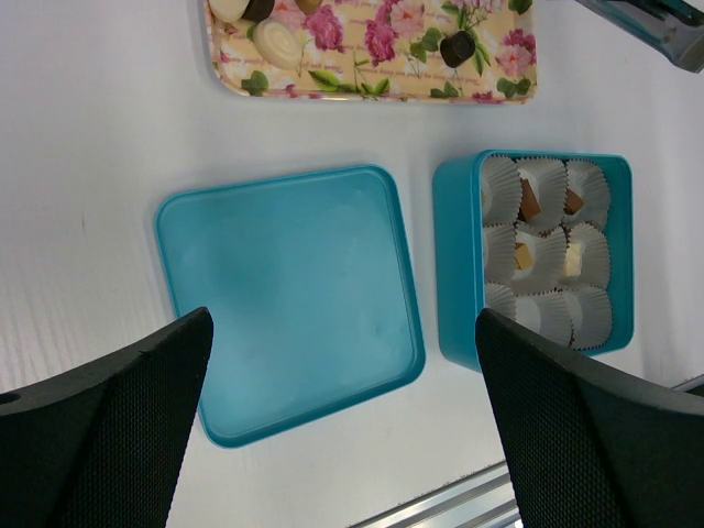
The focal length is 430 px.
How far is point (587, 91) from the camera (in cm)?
45.2
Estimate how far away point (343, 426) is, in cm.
35.4
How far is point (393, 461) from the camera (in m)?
0.37
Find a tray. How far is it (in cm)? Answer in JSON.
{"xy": [367, 50], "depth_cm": 34.6}
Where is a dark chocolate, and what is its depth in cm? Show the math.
Pixel: (458, 46)
Edges: (442, 57), (473, 41)
Apparent span = √((473 − 442)² + (57 − 41)²) = 35 px
Physical span ≈ 3.0 cm
Distance from the camera = focal length × physical span / apparent span = 430 × 3.0 / 35 = 36.9 cm
